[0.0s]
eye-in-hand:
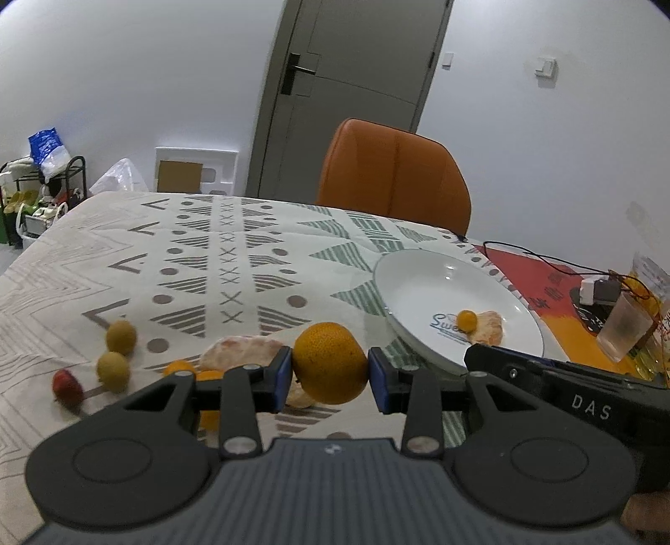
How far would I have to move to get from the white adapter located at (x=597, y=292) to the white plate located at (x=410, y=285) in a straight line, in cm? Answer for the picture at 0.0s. 49.7 cm
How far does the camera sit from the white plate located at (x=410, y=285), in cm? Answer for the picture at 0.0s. 35.1 cm
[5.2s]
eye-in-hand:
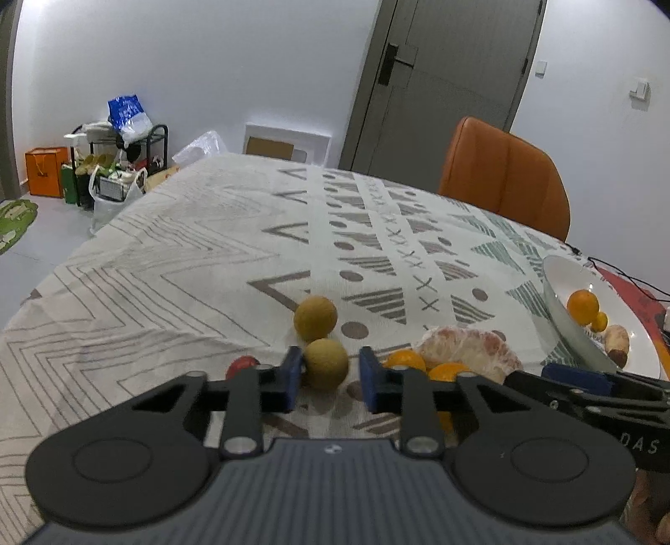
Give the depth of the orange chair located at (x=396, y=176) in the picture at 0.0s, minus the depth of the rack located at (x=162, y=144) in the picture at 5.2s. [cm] -64.7 cm
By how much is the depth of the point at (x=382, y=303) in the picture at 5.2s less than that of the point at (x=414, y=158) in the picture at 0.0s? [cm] 58.2 cm
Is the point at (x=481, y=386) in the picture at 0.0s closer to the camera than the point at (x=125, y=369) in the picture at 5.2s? yes
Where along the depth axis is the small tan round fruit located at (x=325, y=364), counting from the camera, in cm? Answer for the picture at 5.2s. 14.3 cm
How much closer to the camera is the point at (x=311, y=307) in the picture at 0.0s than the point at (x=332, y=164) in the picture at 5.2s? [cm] 130.3 cm
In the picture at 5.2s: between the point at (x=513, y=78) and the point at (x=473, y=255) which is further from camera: the point at (x=513, y=78)
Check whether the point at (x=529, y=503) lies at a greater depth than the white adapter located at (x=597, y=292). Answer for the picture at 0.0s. no
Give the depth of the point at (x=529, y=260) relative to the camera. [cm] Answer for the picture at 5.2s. 36.4 cm
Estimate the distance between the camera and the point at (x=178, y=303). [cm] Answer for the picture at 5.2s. 18.1 cm
